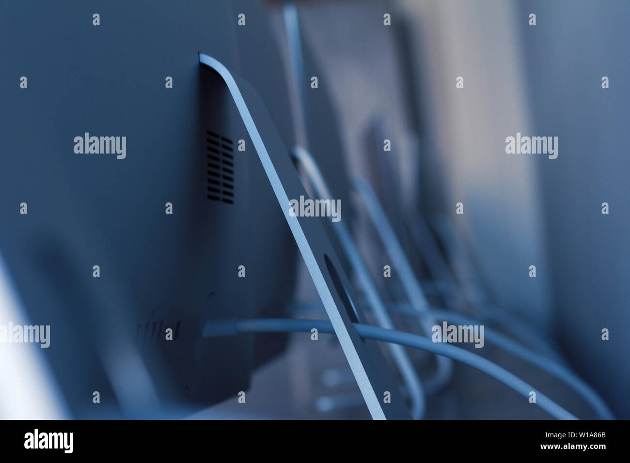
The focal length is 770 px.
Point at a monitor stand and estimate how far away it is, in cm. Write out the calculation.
Location: (315, 252)
Endpoints: (207, 55), (393, 418)
Apparent size = √((393 − 207)² + (418 − 55)²) = 408 px
Actual size ≈ 23.1 cm
Depth = focal length × actual size ÷ apparent size = 770 × 23.1 ÷ 408 = 43.6 cm
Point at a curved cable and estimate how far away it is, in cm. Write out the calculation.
Location: (392, 338)
Endpoints: (210, 320), (575, 419)
Apparent size = √((575 − 210)² + (419 − 320)²) = 378 px
Actual size ≈ 22.9 cm
Depth = focal length × actual size ÷ apparent size = 770 × 22.9 ÷ 378 = 46.6 cm
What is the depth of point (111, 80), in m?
0.374
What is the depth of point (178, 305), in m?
0.429
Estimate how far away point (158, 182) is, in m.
0.410
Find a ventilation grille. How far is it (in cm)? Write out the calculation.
Location: (220, 167)
Endpoints: (216, 133), (224, 202)
Apparent size = √((224 − 216)² + (202 − 133)²) = 69 px
Actual size ≈ 4.4 cm
Depth = focal length × actual size ÷ apparent size = 770 × 4.4 ÷ 69 = 49.1 cm
